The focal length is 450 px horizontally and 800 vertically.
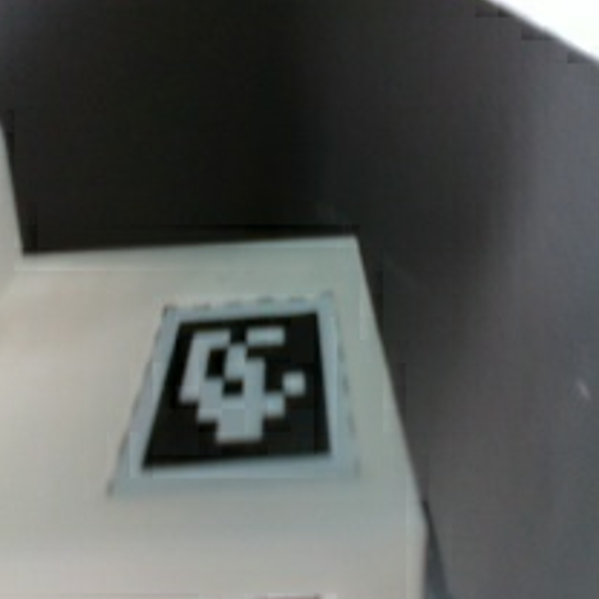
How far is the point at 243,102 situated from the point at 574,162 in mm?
71

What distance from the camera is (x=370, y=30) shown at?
0.298 feet

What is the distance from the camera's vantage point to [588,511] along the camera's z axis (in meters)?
0.120

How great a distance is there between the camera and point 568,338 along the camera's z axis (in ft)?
0.353

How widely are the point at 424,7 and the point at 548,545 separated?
8.7 centimetres

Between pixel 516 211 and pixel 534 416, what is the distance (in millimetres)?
31

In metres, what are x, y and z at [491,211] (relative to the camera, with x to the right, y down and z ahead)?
(0.042, -0.011, 0.100)

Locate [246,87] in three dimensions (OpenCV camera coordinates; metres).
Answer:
(-0.011, -0.025, 0.094)

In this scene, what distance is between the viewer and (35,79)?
92 millimetres

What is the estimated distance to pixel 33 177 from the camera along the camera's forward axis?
0.317 ft

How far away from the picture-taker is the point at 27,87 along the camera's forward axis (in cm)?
9.3

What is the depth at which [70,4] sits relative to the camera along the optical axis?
0.294ft

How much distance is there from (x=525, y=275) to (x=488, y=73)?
28mm

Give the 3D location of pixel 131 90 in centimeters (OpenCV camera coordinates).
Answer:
(-3.5, -2.4, 9.3)

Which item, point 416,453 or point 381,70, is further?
point 416,453

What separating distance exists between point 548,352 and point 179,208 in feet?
0.286

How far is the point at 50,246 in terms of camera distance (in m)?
0.100

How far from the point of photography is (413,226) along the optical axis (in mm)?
100

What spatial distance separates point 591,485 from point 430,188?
6.5 centimetres

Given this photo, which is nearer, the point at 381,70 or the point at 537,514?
the point at 381,70

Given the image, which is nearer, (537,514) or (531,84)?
(531,84)
